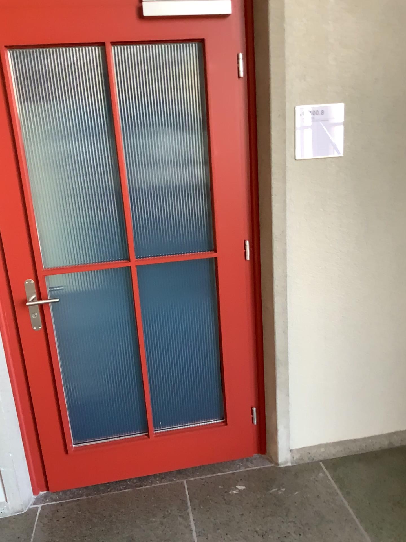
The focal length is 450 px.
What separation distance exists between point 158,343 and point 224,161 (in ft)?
2.85

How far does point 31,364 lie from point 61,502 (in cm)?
70

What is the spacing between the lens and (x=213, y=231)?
6.63 ft

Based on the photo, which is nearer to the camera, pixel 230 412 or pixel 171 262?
pixel 171 262

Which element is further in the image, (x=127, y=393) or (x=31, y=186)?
(x=31, y=186)

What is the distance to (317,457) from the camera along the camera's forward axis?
2281 millimetres

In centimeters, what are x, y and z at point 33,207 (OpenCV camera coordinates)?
(-104, -36, 279)

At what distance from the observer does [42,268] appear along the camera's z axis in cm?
195

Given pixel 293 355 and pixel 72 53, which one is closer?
pixel 293 355

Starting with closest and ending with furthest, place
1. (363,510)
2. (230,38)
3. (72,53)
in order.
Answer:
(230,38) < (363,510) < (72,53)

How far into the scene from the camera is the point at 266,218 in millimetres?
1944

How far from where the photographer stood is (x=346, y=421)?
231cm

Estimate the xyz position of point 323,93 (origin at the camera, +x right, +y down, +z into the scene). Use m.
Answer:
(0.51, -0.72, 1.88)

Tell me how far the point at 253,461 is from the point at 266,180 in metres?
1.42

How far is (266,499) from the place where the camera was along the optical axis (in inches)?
80.7

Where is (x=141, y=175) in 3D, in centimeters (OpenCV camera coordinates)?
(-26, -38, 193)

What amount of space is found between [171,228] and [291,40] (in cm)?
92

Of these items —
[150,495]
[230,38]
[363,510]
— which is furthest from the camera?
[150,495]

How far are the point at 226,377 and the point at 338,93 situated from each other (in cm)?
138

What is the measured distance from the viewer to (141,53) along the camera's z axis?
5.85 ft

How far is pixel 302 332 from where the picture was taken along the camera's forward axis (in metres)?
2.15

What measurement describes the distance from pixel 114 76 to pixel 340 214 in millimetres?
1132

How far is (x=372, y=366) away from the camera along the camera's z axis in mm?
2260
